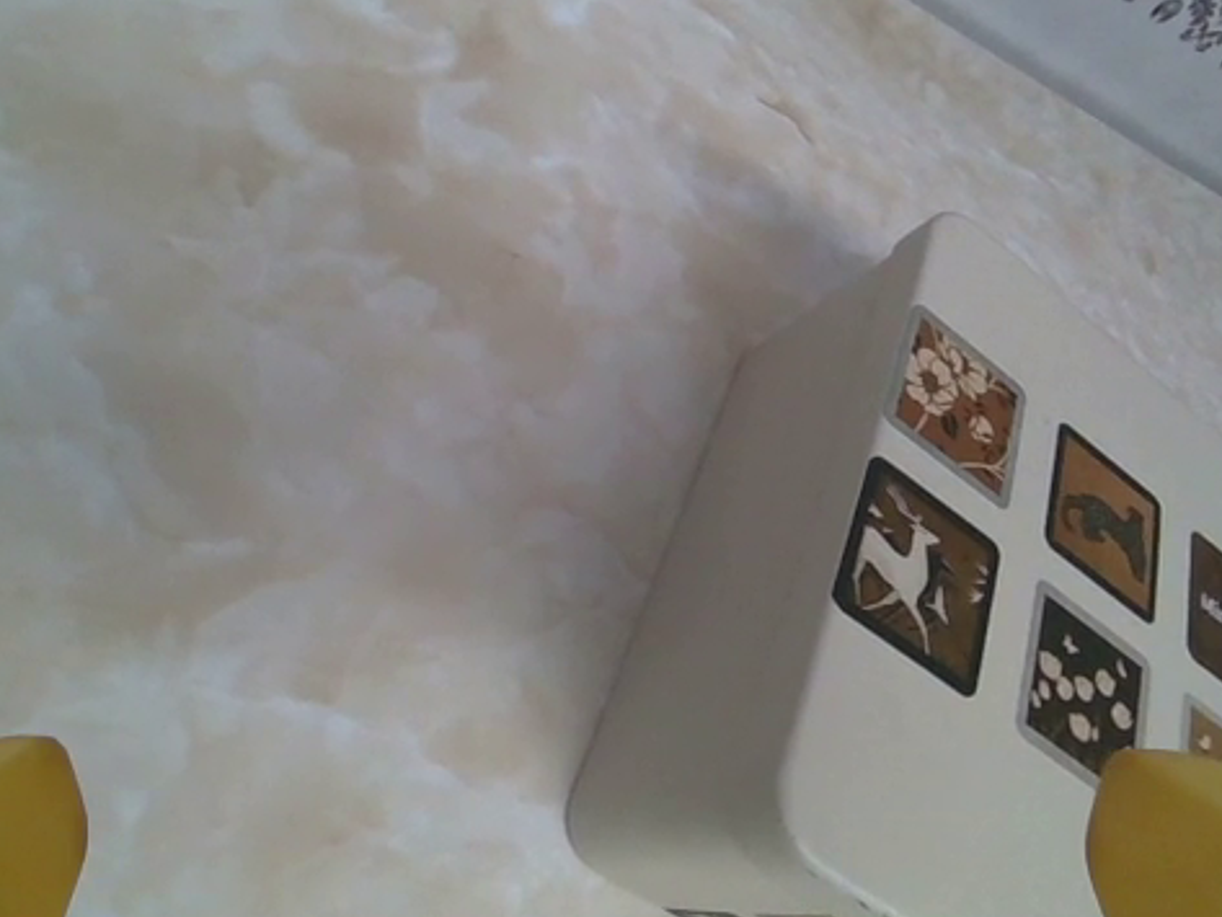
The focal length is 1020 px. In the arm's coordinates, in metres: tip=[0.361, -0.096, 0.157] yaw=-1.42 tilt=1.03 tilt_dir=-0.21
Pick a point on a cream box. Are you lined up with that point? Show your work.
Cream box: pixel (879, 781)
Going straight down, the gripper lands at: (217, 873)
Offset right in the picture ≈ 0.096 m
Offset up in the picture ≈ 0.015 m
Picture right, in the arm's axes = (cos(yaw), sin(yaw)) = (cos(-1.42), sin(-1.42)) = (0.150, -0.989)
Picture up, in the arm's axes = (-sin(yaw), cos(yaw)) = (0.989, 0.150)
Move = offset right × picture right + offset up × picture up = 0.096 × (0.150, -0.989) + 0.015 × (0.989, 0.150) = (0.029, -0.093) m
Target = tip + move = (0.361, -0.096) + (0.029, -0.093) = (0.390, -0.189) m
Distance to move = √(0.029² + (-0.093)²) = 0.097 m
Lined up (within 0.02 m)? 0.097 ≥ 0.02, so no
